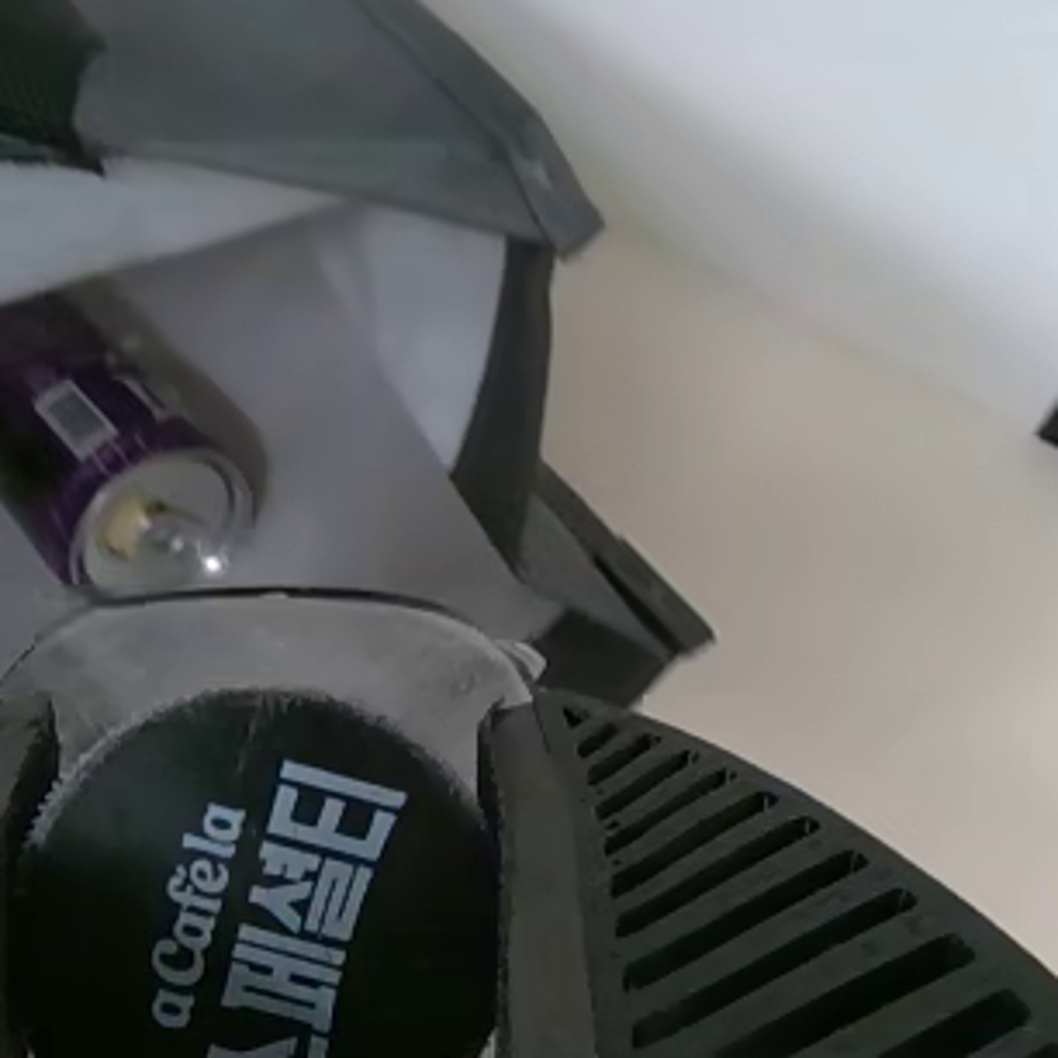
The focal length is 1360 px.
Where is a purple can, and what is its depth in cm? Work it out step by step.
Pixel: (133, 503)
Opposite edges: (7, 507), (139, 375)
Apparent size = √((139 − 7)² + (507 − 375)²) = 187 px
Real size ≈ 5.1 cm
Depth = focal length × real size ÷ apparent size = 1360 × 5.1 ÷ 187 = 37.1 cm
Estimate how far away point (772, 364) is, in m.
0.47
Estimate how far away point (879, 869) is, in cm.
8.9
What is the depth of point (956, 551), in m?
0.43
